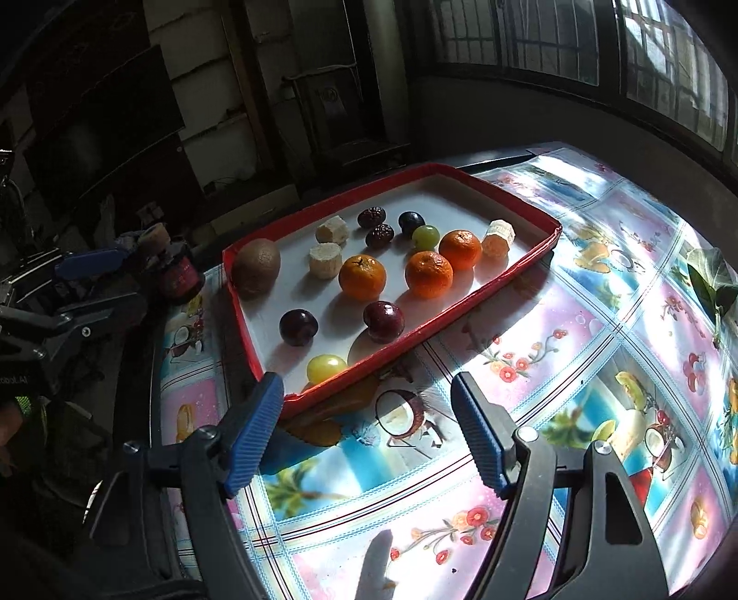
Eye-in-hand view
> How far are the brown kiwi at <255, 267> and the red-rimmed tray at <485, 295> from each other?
18.7 cm.
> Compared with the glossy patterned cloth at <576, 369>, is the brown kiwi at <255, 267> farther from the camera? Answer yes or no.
Yes.
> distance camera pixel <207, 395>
18.9 cm.
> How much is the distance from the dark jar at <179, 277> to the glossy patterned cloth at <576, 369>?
36.9 cm.
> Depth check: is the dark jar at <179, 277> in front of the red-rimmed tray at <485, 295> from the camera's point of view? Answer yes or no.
No.
